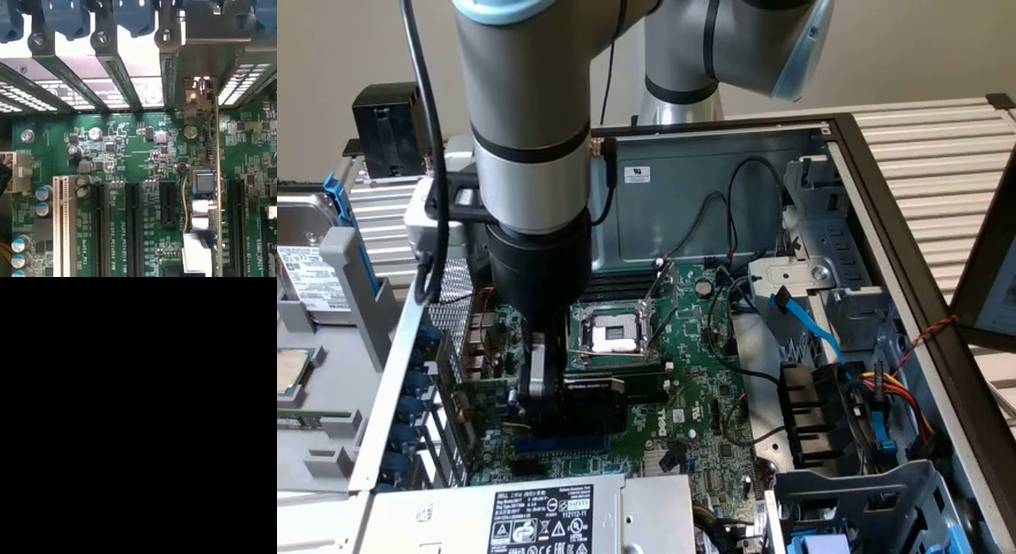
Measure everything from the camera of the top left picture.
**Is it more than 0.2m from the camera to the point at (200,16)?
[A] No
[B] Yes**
A

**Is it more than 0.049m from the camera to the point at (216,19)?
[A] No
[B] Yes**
B

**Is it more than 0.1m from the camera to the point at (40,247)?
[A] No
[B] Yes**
B

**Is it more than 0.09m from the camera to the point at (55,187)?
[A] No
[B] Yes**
B

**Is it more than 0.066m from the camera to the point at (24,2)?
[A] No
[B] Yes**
B

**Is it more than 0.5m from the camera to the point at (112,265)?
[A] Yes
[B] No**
B

